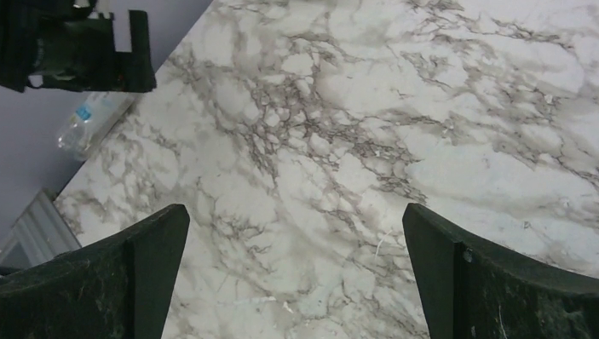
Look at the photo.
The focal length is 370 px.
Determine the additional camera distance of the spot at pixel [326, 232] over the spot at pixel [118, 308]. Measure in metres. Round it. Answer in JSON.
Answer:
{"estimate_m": 0.37}
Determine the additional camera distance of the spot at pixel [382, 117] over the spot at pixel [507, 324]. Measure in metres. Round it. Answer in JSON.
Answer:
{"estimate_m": 0.42}
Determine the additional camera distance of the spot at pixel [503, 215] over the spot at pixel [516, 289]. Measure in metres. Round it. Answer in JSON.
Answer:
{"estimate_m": 0.32}
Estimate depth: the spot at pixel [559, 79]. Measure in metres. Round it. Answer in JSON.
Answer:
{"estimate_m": 0.41}
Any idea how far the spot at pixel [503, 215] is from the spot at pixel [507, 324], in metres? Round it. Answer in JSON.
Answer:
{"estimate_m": 0.37}
